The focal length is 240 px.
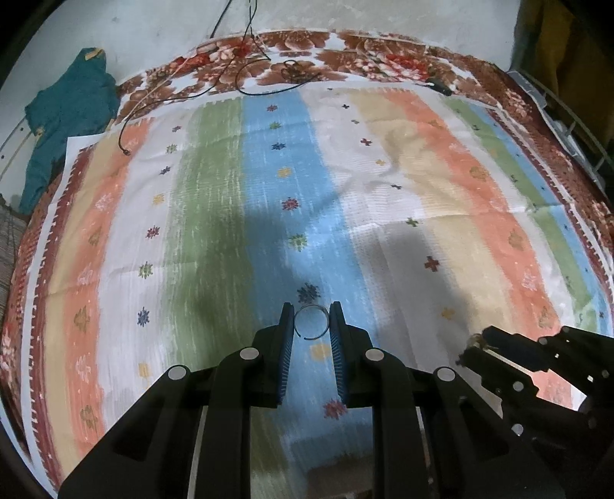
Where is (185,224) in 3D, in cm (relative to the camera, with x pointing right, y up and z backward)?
(-15.9, 3.7, -26.7)

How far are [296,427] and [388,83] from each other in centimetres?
70.3

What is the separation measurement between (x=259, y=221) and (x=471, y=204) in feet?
1.00

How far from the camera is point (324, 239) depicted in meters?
0.26

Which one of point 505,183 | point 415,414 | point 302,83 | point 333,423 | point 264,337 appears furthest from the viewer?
point 302,83

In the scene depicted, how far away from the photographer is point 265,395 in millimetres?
64

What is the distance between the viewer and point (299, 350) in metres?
0.21

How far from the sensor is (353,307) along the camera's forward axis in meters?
0.23

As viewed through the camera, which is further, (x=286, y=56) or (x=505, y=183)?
(x=286, y=56)

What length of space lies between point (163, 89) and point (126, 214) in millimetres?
459

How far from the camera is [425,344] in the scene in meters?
0.21

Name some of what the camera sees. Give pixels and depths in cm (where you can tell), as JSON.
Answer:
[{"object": "striped cloth", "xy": [269, 192], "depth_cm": 29.2}, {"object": "thin silver open ring", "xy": [312, 321]}, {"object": "floral bedspread", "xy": [307, 50], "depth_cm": 51.4}, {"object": "teal garment", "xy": [65, 119]}]

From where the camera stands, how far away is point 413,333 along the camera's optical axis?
21.2 centimetres

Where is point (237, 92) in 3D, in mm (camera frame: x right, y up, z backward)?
(-169, 369, -430)

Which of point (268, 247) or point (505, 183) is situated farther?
point (505, 183)

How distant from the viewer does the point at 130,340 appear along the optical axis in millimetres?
193

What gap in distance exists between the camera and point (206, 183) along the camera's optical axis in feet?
0.98

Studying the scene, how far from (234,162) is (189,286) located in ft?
0.63
